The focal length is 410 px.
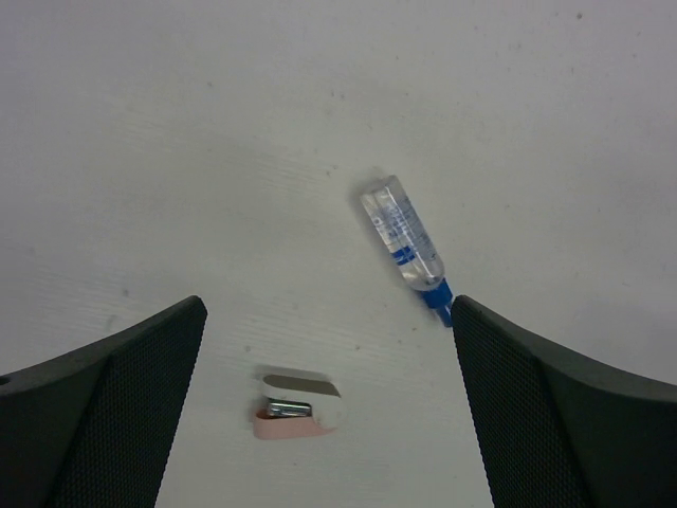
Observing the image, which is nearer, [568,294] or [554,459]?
[554,459]

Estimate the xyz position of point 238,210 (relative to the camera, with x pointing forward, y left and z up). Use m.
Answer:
(0.294, 0.076, 0.034)

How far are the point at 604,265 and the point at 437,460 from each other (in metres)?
0.243

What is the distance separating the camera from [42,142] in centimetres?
25.7

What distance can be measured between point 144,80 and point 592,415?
0.993 feet

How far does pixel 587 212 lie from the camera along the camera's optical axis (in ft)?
1.255

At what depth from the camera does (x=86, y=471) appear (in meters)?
0.082

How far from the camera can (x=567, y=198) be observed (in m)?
0.374

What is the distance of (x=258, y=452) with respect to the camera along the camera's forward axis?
31.3 cm

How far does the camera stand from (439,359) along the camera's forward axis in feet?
1.150

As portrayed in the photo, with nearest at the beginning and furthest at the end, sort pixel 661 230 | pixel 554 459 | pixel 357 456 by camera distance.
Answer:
pixel 554 459, pixel 357 456, pixel 661 230

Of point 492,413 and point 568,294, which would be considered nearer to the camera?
point 492,413

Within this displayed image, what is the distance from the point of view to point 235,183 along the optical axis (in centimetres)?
29.2

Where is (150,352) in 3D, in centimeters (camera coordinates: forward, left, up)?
(11.0, 5.2, -2.6)

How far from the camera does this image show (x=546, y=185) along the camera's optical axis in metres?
0.367

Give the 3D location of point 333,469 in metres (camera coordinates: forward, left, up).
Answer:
(0.332, 0.009, -0.172)

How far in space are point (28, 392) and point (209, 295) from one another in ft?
0.752

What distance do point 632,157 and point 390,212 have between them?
0.863 feet

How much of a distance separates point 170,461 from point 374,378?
16.3cm

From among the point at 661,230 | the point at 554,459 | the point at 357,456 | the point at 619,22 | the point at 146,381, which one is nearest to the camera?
the point at 554,459

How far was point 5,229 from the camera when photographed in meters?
0.256

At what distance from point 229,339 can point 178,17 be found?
223mm

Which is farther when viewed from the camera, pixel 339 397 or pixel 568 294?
pixel 568 294
